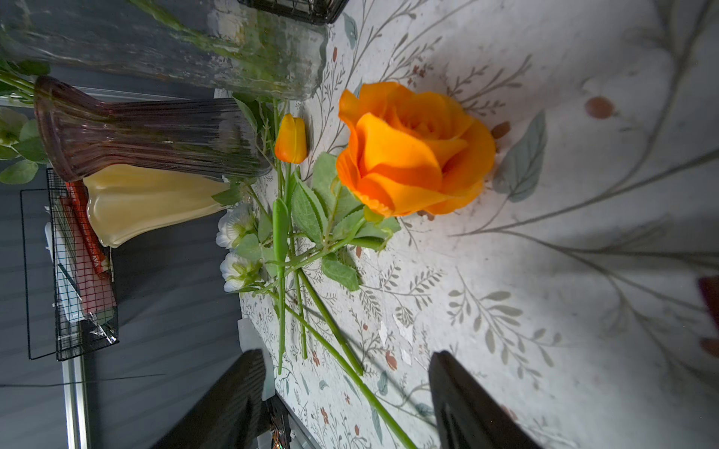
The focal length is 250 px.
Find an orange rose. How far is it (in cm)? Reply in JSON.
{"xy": [415, 162], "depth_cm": 9.5}
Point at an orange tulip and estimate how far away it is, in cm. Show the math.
Location: (290, 145)
Opposite edges: (278, 135), (306, 143)
Span in pixels = sqrt((306 - 278)^2 + (143 - 135)^2) = 29 px
Physical span: about 2.8 cm
Distance from the camera = focal length * physical span / span in pixels = 250 * 2.8 / 29 = 24.1 cm
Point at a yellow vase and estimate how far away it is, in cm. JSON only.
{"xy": [140, 200], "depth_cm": 40.2}
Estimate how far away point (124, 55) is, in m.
0.167
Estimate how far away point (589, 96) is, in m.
0.085
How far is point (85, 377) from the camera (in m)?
0.602
